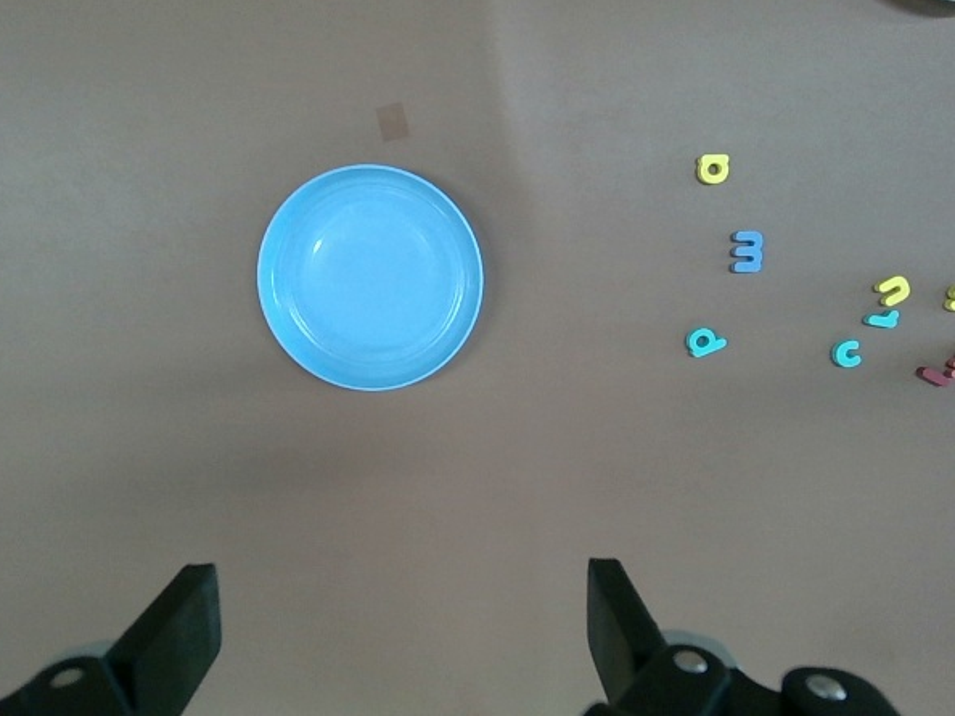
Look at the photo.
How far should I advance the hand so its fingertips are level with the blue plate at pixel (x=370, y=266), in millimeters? 407 millimeters.
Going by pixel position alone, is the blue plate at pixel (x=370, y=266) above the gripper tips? Yes.
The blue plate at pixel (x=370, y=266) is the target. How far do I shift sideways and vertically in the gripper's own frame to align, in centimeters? Left by 5.8 centimeters and up by 9.0 centimeters.
